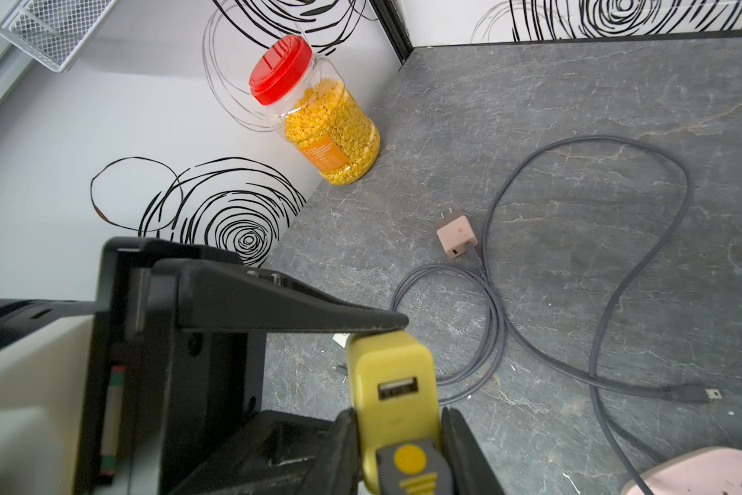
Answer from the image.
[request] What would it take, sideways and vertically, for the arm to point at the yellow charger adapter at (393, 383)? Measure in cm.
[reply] left 0.2cm and up 1.8cm
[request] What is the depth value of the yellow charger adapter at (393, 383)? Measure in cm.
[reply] 8.7cm
